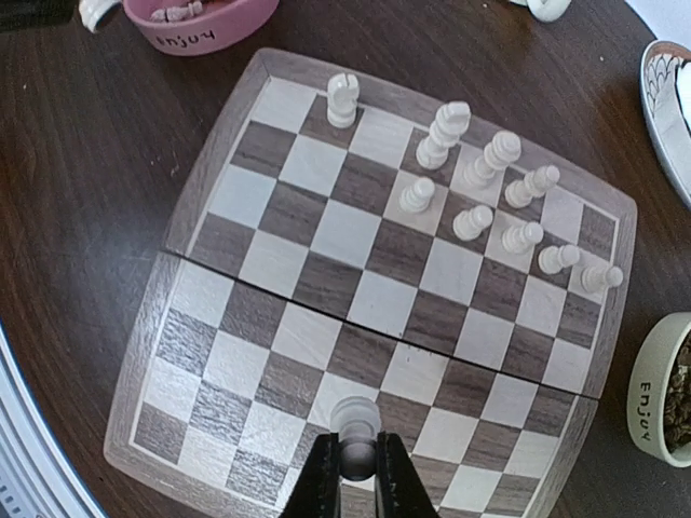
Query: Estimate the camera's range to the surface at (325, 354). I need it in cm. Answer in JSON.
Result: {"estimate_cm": 18.6}
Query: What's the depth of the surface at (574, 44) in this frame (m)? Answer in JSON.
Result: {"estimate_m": 0.254}
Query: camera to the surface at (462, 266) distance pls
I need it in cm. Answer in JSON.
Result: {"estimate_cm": 19.5}
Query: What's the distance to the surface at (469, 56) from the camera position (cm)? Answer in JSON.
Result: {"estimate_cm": 24.3}
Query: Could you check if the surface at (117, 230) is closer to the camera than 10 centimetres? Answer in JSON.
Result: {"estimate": false}
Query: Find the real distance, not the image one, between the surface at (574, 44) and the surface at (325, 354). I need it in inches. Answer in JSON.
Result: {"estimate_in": 13.2}
